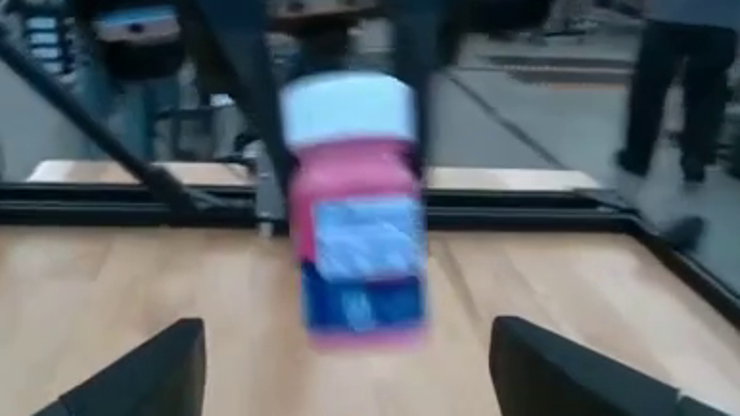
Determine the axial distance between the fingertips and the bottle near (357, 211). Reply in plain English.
Counting only the direction the gripper points, the bottle near (357, 211) is ahead of the jaw tips by 57 millimeters.

